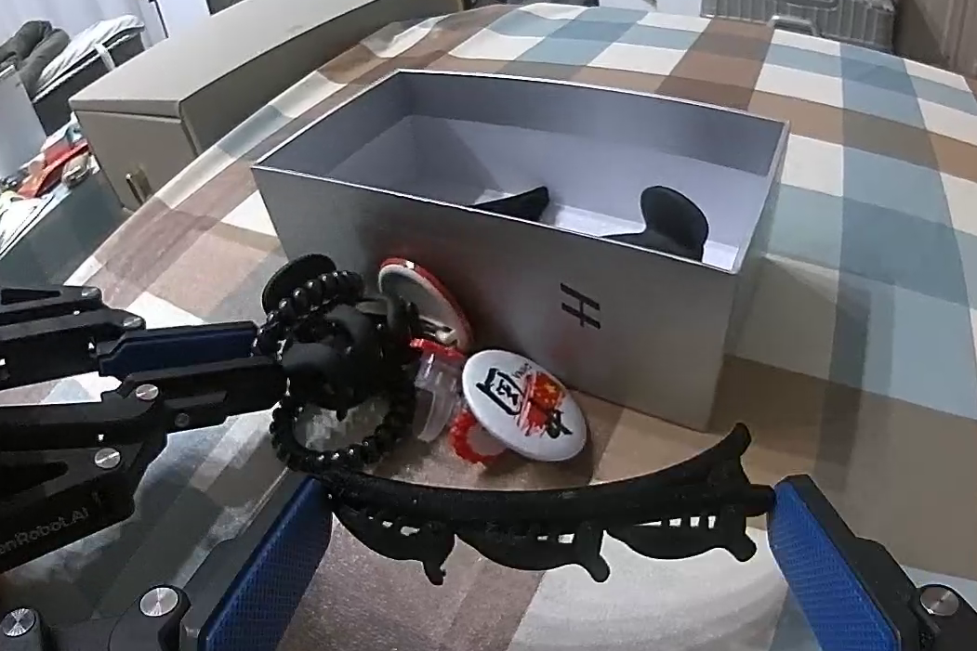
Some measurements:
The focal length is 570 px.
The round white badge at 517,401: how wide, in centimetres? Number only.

4

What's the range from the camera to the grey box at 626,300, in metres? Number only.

0.16

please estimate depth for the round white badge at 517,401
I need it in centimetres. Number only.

17

